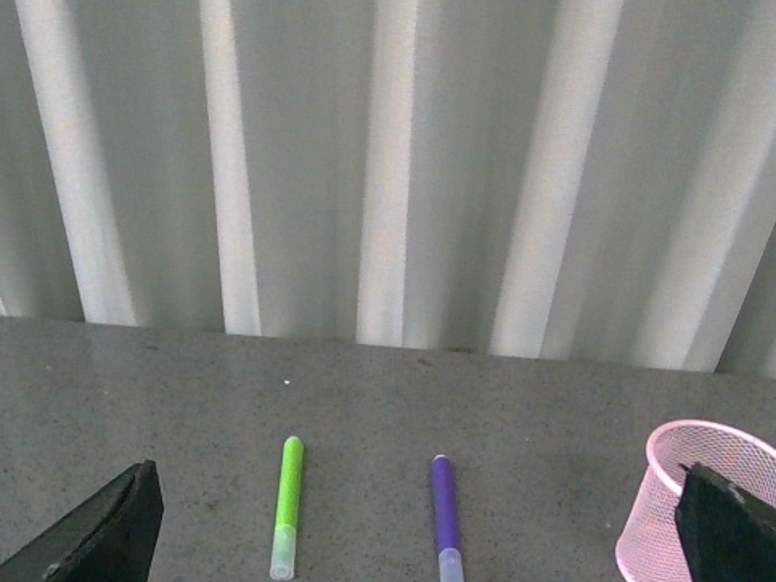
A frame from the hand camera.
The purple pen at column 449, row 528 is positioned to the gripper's right.
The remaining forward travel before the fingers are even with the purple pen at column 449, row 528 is 25.9 cm.
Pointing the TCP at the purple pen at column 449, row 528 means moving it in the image down.
